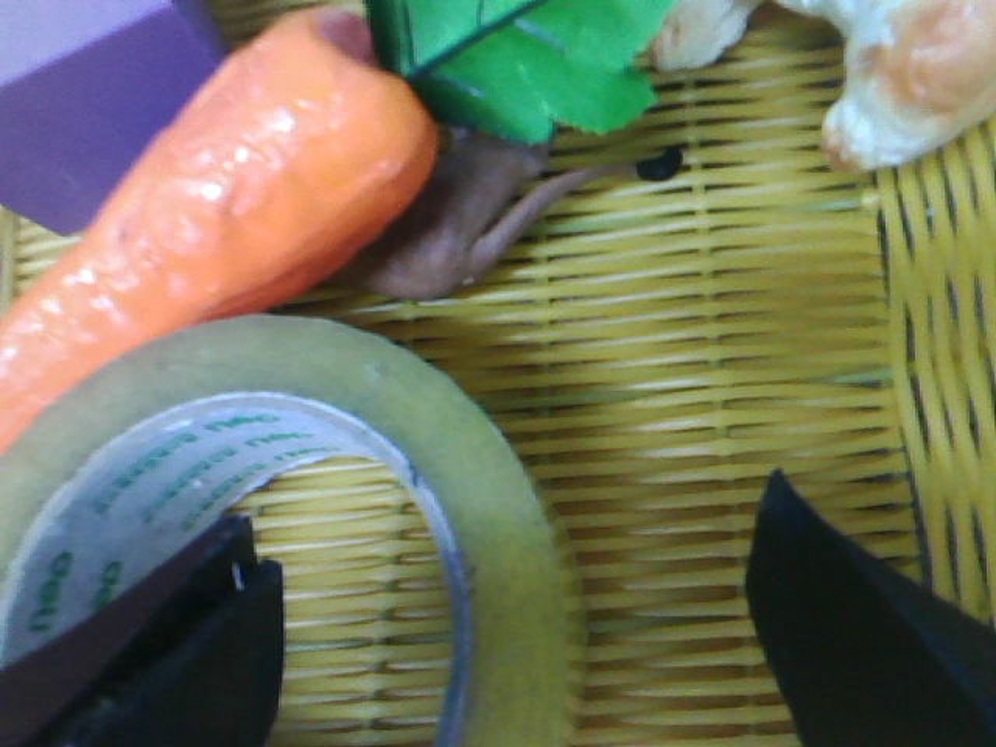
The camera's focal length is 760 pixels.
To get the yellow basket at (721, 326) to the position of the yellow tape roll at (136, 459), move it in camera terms 11.7 centimeters to the left, 2.6 centimeters down and 3.6 centimeters back.
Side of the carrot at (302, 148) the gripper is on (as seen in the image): right
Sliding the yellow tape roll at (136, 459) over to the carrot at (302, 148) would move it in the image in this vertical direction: up.
